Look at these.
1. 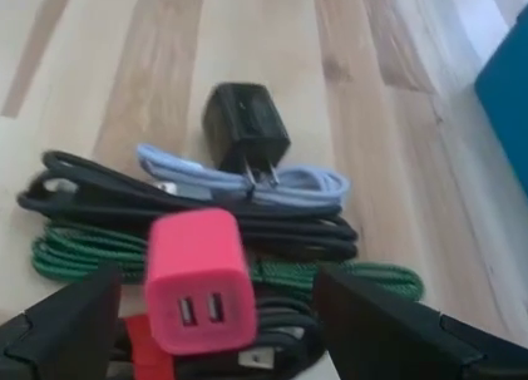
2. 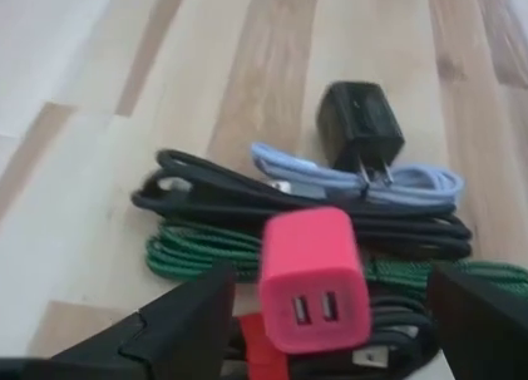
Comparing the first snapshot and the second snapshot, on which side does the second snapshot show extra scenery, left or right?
Left
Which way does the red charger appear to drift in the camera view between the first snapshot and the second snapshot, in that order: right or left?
Right
